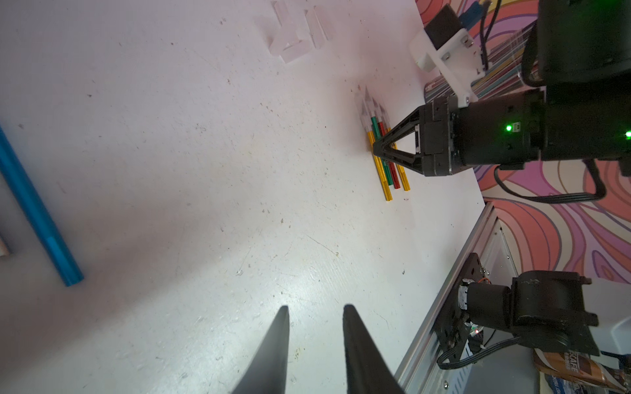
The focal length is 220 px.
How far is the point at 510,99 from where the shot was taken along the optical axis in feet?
0.617

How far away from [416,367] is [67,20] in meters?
0.454

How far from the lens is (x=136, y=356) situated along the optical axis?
135 mm

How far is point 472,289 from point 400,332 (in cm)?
16.6

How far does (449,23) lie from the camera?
8.37 inches

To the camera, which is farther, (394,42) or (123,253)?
(394,42)

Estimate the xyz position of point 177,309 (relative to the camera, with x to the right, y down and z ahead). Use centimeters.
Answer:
(-9.5, 7.4, 15.1)

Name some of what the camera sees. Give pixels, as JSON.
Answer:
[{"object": "blue knife", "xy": [34, 210]}]

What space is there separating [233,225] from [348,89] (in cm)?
22.6

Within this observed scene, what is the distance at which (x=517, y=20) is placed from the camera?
429mm

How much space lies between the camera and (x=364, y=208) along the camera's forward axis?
0.916ft

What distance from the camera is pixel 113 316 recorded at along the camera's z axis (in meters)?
0.132

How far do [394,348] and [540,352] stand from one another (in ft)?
1.769

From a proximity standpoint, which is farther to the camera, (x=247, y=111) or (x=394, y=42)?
(x=394, y=42)

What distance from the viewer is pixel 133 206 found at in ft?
0.479

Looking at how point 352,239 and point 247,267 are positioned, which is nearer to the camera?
point 247,267

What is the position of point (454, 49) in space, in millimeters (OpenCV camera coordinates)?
(136, -135, 218)

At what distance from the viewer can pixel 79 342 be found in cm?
12.2
